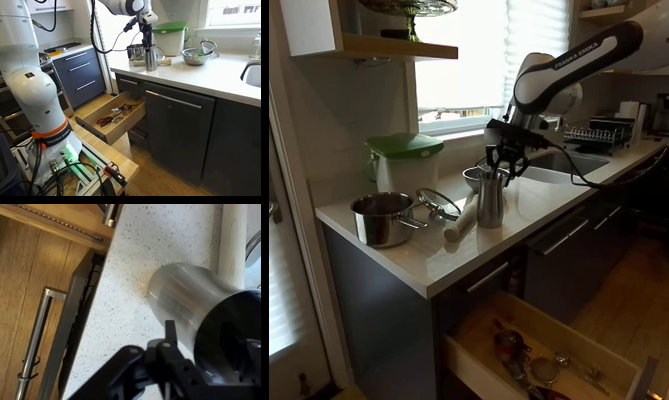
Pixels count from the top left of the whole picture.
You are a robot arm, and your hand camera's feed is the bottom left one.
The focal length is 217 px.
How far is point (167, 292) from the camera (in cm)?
22.1
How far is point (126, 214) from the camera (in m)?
0.257
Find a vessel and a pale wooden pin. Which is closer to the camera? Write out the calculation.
Vessel: at (184, 290), depth ≈ 19.8 cm
Pale wooden pin: at (232, 248), depth ≈ 27.4 cm
Comparison: 19.8 < 27.4
Closer: vessel
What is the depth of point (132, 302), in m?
0.293
